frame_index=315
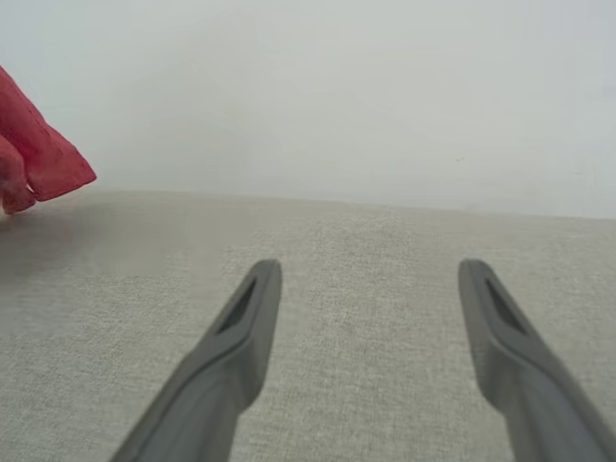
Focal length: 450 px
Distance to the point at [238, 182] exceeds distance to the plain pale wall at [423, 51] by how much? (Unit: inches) 5.8 in.
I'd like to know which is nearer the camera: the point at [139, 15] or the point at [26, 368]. The point at [26, 368].
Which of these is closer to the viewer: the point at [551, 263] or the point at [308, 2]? The point at [551, 263].
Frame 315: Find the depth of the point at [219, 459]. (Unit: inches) 2.9 in.
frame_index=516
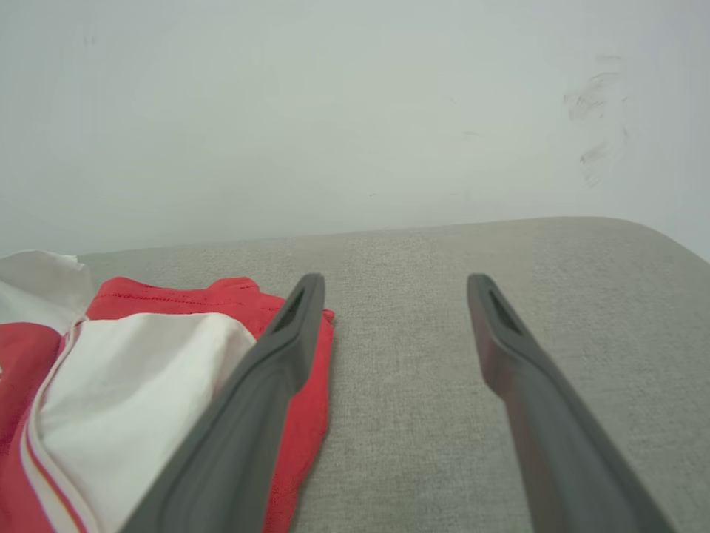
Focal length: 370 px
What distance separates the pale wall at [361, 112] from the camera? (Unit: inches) 22.0 in.
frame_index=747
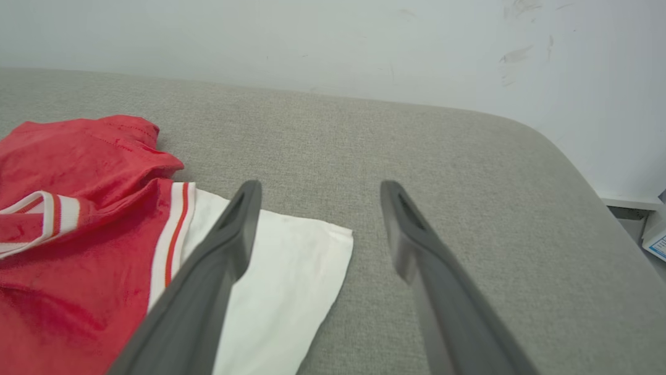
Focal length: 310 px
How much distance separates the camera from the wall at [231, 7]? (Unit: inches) 19.4 in.
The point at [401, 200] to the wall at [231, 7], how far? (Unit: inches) 21.2 in.
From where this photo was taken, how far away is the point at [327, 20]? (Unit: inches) 19.8 in.
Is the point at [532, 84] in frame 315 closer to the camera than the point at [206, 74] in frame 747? Yes.
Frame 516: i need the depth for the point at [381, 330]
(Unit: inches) 10.8 in.
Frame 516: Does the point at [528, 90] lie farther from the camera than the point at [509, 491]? Yes.
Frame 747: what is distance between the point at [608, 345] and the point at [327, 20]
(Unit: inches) 20.9 in.
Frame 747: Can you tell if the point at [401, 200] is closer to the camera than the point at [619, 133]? Yes.
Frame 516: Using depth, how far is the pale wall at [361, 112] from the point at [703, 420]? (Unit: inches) 21.1 in.
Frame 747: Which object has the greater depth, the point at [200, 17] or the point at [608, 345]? The point at [200, 17].
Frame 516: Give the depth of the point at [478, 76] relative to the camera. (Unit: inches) 20.5 in.
